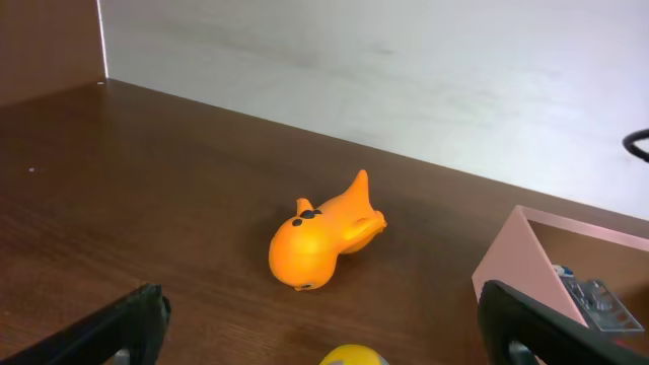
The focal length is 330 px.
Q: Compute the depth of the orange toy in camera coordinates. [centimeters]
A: approx. 29.8 cm
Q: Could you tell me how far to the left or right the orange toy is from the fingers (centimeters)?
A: 0.4 cm to the right
